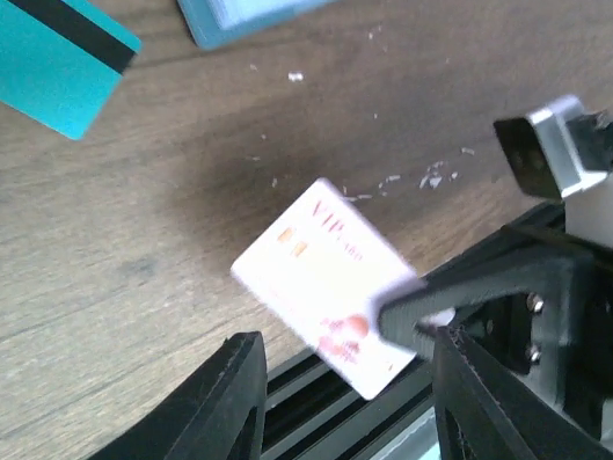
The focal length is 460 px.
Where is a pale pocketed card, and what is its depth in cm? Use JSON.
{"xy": [321, 268], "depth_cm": 18.7}
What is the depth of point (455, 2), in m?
0.324
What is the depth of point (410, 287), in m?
0.198
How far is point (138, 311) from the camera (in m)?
0.216
